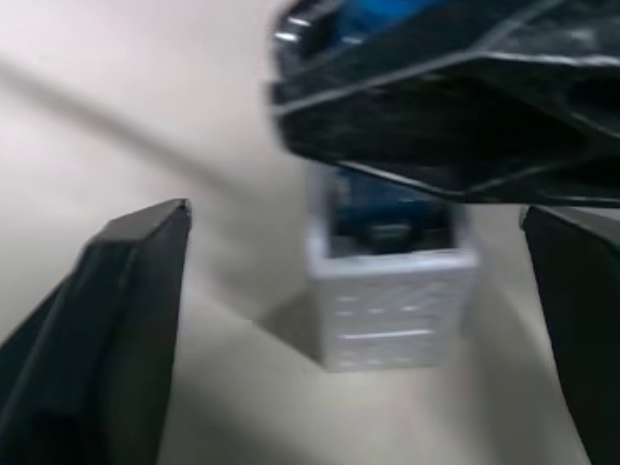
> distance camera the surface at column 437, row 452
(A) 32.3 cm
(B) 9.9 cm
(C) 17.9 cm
B
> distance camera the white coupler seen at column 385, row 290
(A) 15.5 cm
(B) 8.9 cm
B
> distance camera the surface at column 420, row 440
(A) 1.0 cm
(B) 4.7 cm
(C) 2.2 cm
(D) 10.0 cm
D
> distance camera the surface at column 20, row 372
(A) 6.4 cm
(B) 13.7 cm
A
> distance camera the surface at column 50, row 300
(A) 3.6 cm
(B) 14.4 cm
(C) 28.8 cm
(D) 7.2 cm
D
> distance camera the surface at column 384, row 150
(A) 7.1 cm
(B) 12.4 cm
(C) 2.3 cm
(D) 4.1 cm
A
